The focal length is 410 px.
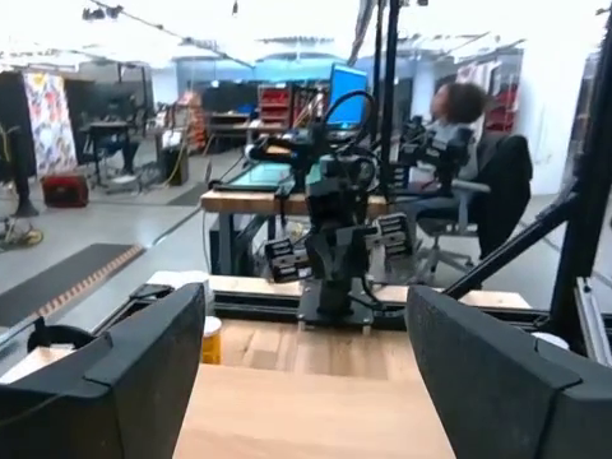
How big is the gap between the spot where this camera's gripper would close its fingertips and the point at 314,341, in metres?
0.567

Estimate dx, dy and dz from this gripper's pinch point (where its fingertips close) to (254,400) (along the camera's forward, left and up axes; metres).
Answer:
(0.196, 0.041, -0.109)

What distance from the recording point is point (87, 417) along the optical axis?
0.161 feet

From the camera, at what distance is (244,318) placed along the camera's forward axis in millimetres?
719

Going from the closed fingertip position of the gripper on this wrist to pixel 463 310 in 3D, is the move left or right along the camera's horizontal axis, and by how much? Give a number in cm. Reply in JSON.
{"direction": "right", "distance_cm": 3.1}

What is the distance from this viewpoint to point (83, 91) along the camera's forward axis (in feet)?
15.595

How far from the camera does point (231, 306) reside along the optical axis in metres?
0.739

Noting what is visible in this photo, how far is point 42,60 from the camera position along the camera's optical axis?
4657 millimetres

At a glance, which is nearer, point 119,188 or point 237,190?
point 237,190

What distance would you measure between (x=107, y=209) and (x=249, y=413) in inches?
177.32

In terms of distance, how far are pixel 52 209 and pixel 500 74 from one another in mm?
4932

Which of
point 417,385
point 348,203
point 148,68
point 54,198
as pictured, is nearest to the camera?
point 417,385

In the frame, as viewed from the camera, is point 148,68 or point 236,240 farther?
point 148,68

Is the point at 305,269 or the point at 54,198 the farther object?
the point at 54,198

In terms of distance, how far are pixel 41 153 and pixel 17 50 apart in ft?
4.102

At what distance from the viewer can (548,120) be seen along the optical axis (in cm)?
402.0

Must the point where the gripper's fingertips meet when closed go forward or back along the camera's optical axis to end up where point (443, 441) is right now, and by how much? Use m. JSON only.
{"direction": "forward", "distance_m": 0.169}

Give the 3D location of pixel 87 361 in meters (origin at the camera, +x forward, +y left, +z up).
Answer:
(0.062, 0.034, -0.021)

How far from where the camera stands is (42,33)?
4.556 meters

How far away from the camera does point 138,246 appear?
3249mm

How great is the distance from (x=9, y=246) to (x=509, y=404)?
3990 millimetres

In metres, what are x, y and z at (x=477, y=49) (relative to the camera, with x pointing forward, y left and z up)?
(4.641, -1.865, 1.974)

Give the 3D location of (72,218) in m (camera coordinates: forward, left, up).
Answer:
(3.960, 2.347, 0.109)

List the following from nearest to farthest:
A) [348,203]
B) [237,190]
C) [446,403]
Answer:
1. [446,403]
2. [348,203]
3. [237,190]

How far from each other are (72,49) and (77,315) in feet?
12.800

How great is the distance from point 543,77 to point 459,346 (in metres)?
4.742

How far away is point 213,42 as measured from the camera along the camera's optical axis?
4844mm
